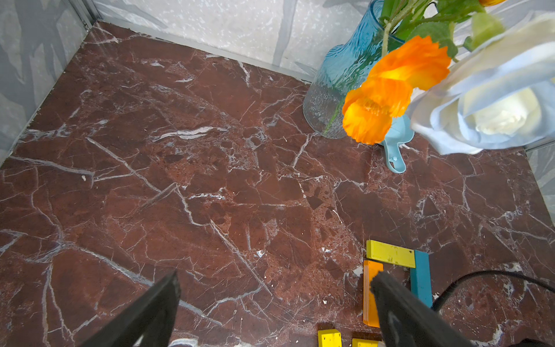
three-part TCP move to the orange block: 146 millimeters right, 235 millimeters down, 108 millimeters forward.
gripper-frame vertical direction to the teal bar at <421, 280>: Down.
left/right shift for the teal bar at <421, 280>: 253 millimeters right.
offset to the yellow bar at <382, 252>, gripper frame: 186 millimeters right, 181 millimeters down, 181 millimeters forward.
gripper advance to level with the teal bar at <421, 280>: 161 millimeters.
